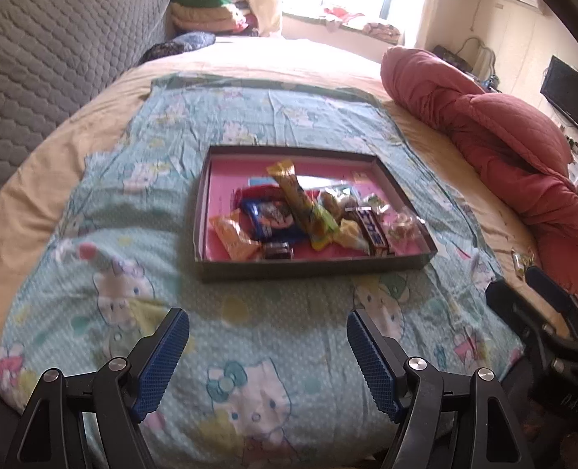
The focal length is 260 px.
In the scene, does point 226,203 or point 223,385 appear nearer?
point 223,385

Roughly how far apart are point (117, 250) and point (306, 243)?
8.84 inches

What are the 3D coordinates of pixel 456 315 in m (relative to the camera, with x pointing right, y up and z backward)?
(0.218, -0.101, -0.266)

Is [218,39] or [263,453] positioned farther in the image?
[218,39]

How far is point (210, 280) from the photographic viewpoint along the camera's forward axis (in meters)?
0.251

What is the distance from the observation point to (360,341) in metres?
0.091

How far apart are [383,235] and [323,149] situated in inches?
7.64

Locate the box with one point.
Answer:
(317,270)

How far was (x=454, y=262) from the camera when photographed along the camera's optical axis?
341 mm

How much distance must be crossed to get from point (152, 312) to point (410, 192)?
0.458 meters

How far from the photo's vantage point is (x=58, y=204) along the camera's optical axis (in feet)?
0.864

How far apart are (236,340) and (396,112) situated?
851 mm

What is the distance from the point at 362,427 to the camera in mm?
180

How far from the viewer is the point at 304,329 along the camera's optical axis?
24.0 cm

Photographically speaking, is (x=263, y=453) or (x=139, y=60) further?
(x=139, y=60)

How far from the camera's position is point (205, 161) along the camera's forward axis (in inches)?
13.54

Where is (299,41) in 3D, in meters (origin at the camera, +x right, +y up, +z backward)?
(0.101, 1.328, -1.389)

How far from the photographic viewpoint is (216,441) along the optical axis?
0.152 meters
